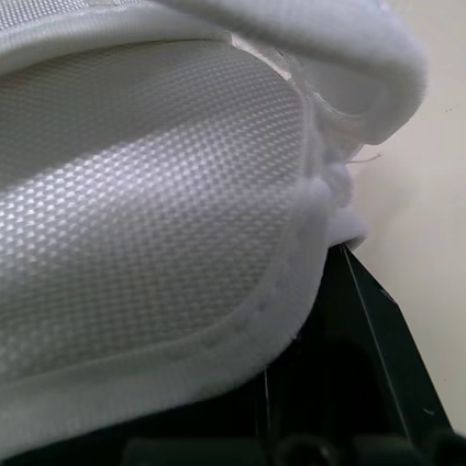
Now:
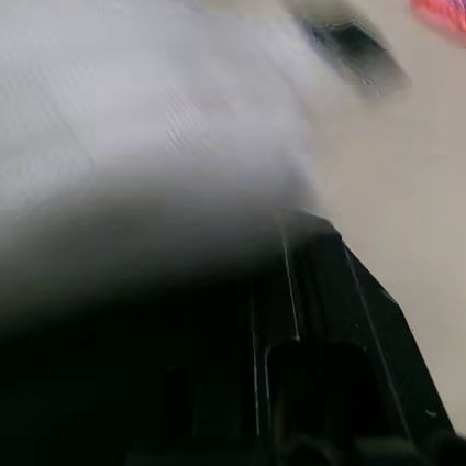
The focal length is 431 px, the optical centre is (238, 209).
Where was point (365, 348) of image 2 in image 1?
on the gripper
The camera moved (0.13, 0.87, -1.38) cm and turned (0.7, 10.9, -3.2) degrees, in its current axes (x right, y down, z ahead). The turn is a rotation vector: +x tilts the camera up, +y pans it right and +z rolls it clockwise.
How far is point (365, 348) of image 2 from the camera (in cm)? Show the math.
Match in image 1: it moves with the camera, so can't triangulate
Estimated depth: about 5.9 cm
